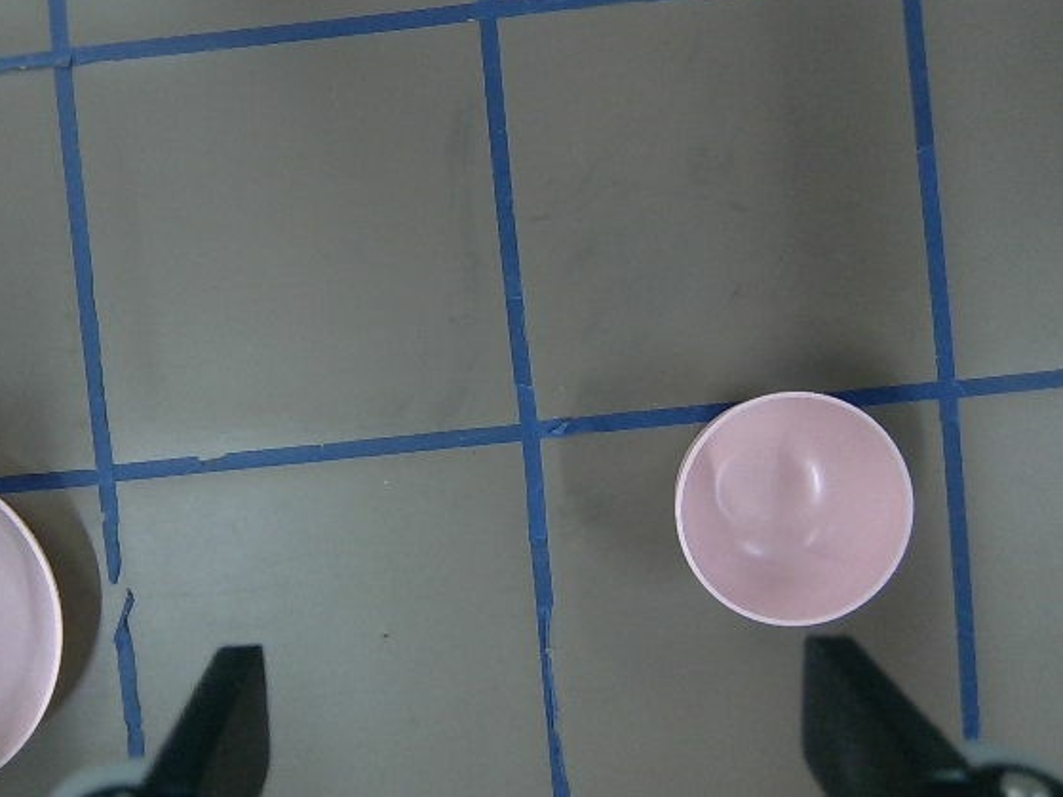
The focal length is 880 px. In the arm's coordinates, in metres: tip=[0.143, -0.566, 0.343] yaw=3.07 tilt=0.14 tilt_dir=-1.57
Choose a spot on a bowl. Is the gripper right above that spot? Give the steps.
Bowl: pixel (793, 506)
Spot straight below the gripper: (498, 464)
Error right in the picture ≈ 0.164 m
Error up in the picture ≈ -0.027 m
Picture right, in the arm's axes = (cos(yaw), sin(yaw)) = (cos(3.07), sin(3.07)) = (-0.997, 0.072)
Picture up, in the arm's axes = (-sin(yaw), cos(yaw)) = (-0.072, -0.997)
Move = error right * picture right + error up * picture up = 0.164 * (-0.997, 0.072) + (-0.027) * (-0.072, -0.997) = (-0.162, 0.039) m
Target = tip + move = (0.143, -0.566) + (-0.162, 0.039) = (-0.019, -0.527) m
Length of the move = sqrt((-0.162)^2 + 0.039^2) = 0.167 m
Lined up (within 0.02 m)? 0.167 >= 0.02, so no
